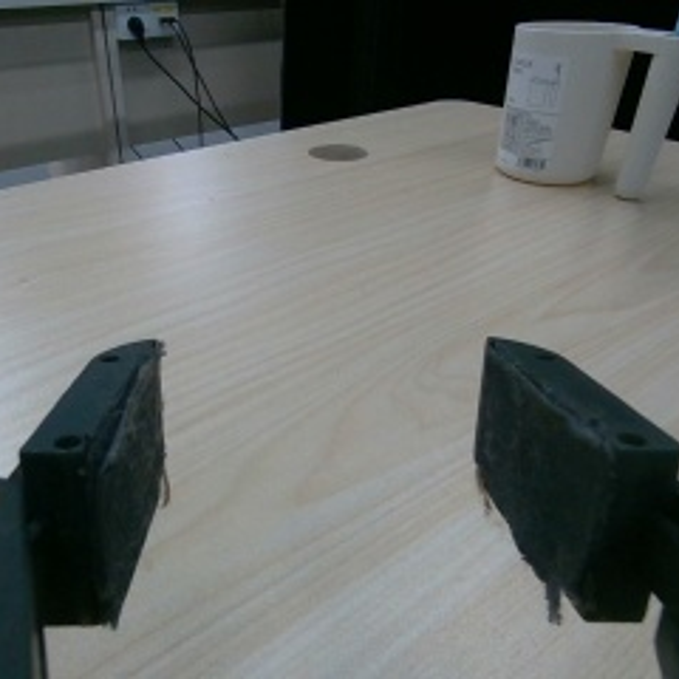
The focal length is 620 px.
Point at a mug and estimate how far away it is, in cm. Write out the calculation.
Position in the image: (555, 97)
Endpoints: (508, 91), (672, 118)
Size in pixels = sqrt((672 - 508)^2 + (118 - 91)^2) = 166 px
Actual size: about 9.9 cm
Depth = focal length * actual size / size in pixels = 620 * 9.9 / 166 = 37.0 cm
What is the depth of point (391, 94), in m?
1.348
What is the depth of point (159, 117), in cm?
156.2
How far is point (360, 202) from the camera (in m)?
0.393
